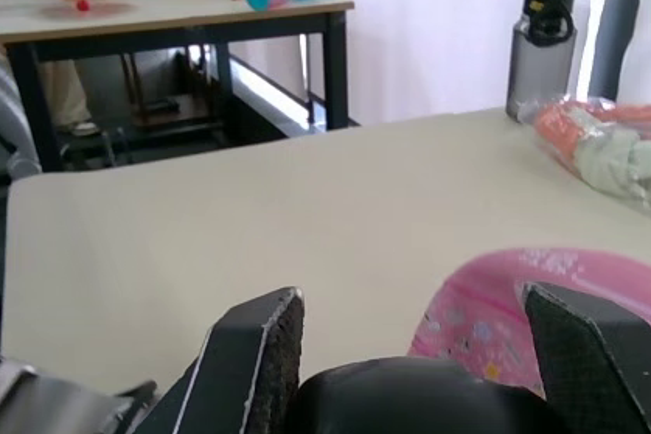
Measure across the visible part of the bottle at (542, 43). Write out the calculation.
Real span ≈ 8.3 cm
Opposite edges: (513, 41), (574, 47)
Span in pixels = √((574 - 513)² + (47 - 41)²) = 61 px
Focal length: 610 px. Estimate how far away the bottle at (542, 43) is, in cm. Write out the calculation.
Depth = focal length × real span / span in pixels = 610 × 8.3 / 61 = 83.0 cm
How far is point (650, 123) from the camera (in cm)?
72.3
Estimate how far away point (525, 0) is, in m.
0.848
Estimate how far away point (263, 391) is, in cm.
7.0
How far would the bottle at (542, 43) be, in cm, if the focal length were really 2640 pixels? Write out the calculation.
Depth = focal length × real span / span in pixels = 2640 × 8.3 / 61 = 359.2 cm
